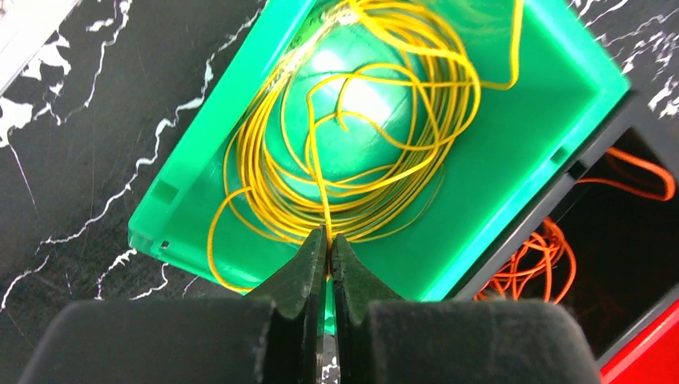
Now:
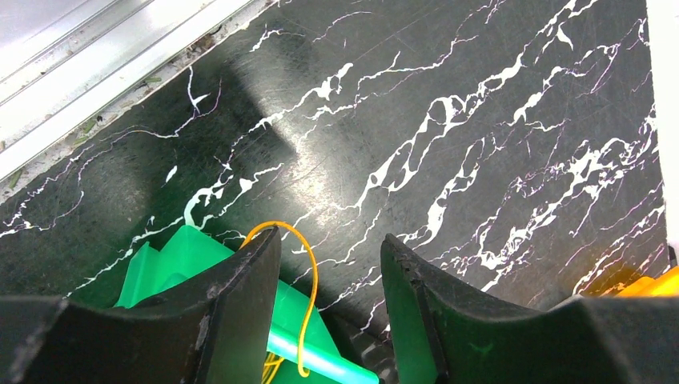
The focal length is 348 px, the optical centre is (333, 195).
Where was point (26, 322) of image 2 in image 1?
on the gripper
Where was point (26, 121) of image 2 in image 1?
out of view
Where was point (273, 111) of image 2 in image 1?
out of view
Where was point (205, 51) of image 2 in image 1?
out of view
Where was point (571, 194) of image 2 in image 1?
out of view
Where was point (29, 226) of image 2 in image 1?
out of view
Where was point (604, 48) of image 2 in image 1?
out of view
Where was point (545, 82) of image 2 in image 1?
out of view
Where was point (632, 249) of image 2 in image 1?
out of view
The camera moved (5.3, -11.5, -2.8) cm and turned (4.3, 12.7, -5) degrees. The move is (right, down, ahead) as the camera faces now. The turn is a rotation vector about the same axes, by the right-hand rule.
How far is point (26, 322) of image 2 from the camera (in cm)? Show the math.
Match in image 1: it moves with the camera, so can't triangulate
Depth ~ 3.2 cm
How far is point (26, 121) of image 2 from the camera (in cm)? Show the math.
Match in image 1: out of view, so can't triangulate
Depth ~ 15.7 cm
